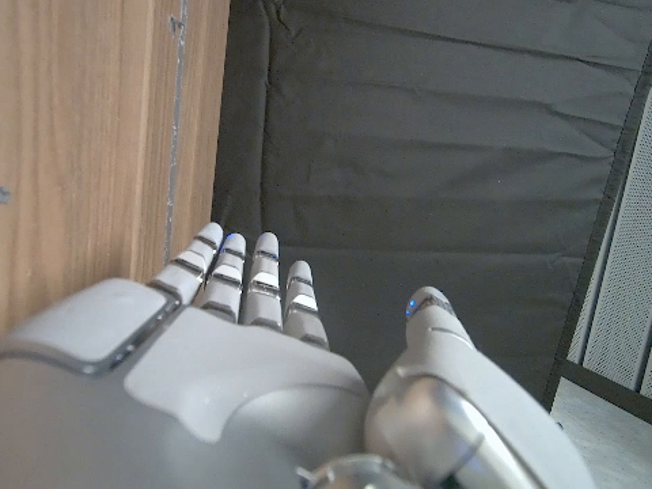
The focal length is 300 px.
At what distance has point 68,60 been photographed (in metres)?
0.12

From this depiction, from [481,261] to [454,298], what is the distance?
0.301 feet

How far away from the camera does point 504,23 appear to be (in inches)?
24.25

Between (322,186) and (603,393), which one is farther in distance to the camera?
(603,393)

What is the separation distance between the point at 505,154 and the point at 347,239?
35.8cm

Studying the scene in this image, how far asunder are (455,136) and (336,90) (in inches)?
9.87

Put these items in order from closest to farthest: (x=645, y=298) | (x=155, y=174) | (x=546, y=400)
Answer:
(x=155, y=174) < (x=546, y=400) < (x=645, y=298)

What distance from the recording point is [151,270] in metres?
0.26

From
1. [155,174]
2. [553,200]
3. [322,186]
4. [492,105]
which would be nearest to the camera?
[155,174]

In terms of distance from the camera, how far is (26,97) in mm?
103

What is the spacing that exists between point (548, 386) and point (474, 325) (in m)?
0.26

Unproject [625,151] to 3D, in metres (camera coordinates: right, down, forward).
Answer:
(0.621, -0.178, 0.718)

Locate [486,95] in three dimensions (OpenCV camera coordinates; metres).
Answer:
(0.305, -0.263, 0.631)

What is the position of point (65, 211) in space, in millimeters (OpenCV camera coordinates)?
(-124, -15, 131)

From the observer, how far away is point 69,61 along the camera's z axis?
4.93 inches

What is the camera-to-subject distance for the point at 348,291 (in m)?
0.64

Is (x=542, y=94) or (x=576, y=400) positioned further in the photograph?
(x=576, y=400)

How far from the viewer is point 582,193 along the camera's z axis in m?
0.71

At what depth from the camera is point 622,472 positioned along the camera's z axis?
859 millimetres

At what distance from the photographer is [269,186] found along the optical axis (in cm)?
56.6

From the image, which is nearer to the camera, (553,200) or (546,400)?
(553,200)

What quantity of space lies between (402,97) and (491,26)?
199mm
